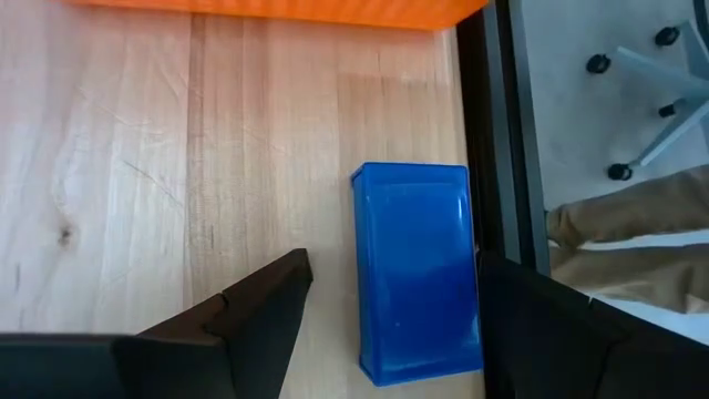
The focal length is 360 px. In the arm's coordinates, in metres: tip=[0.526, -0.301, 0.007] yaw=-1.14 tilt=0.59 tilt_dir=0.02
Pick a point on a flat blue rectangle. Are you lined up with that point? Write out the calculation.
Flat blue rectangle: pixel (418, 272)
Where the gripper would land: (390, 265)
Offset right in the image ≈ 0.004 m
Offset up in the image ≈ -0.002 m
Image right, in the arm's axes = (cos(yaw), sin(yaw)) = (cos(-1.14), sin(-1.14)) = (0.418, -0.909)
Image up, in the arm's axes = (-sin(yaw), cos(yaw)) = (0.909, 0.418)
Move = offset right × image right + offset up × image up = 0.004 × (0.418, -0.909) + (-0.002) × (0.909, 0.418) = (0.000, -0.004) m
New position = tip + move = (0.526, -0.301) + (0.000, -0.004) = (0.526, -0.305) m
Distance to move = √(0.000² + (-0.004)²) = 0.004 m
Lined up (within 0.02 m)? 0.004 < 0.02, so yes
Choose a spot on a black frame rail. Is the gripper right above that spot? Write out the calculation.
Black frame rail: pixel (501, 166)
Where the gripper would land: (390, 265)
Offset right in the image ≈ 0.043 m
Offset up in the image ≈ 0.035 m
Image right, in the arm's axes = (cos(yaw), sin(yaw)) = (cos(-1.14), sin(-1.14)) = (0.418, -0.909)
Image up, in the arm's axes = (-sin(yaw), cos(yaw)) = (0.909, 0.418)
Move = offset right × image right + offset up × image up = 0.043 × (0.418, -0.909) + 0.035 × (0.909, 0.418) = (0.050, -0.024) m
New position = tip + move = (0.526, -0.301) + (0.050, -0.024) = (0.576, -0.325) m
Distance to move = √(0.050² + (-0.024)²) = 0.055 m
Lined up (within 0.02 m)? 0.055 ≥ 0.02, so no
